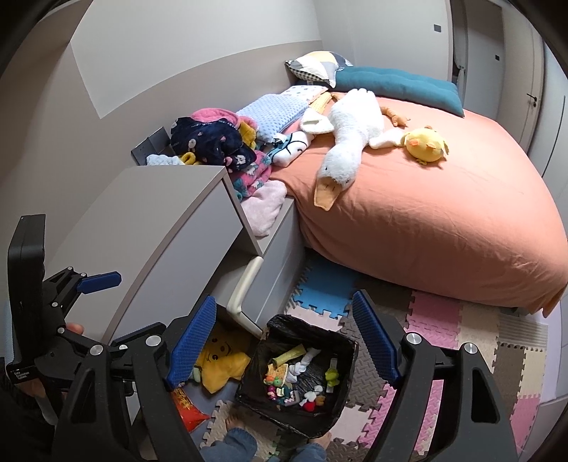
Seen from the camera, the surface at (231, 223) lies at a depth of 0.499 m.
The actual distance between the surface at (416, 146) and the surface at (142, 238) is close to 0.994 m.
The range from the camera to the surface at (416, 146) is 0.739 m.
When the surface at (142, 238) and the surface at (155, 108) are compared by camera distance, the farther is the surface at (155, 108).
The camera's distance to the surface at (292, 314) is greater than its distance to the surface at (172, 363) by 0.902 m.
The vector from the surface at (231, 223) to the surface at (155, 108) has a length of 0.615 m.
